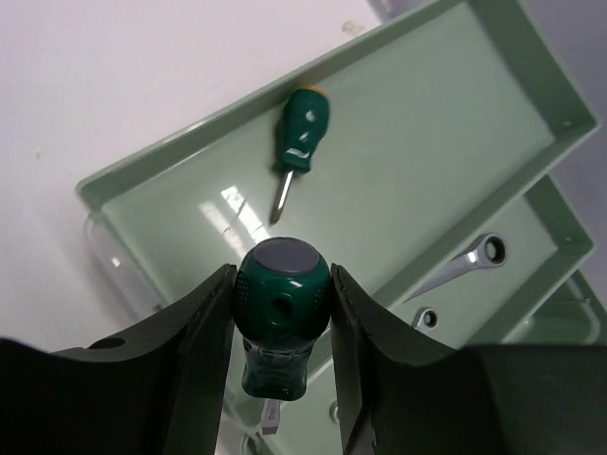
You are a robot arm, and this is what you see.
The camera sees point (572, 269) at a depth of 15 inches.
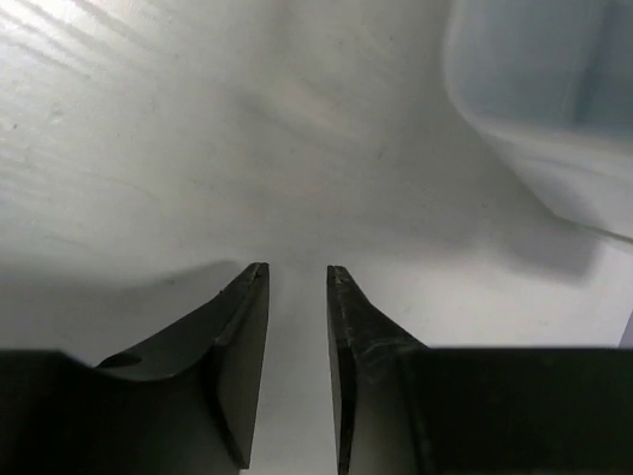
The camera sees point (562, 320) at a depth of 17 inches.
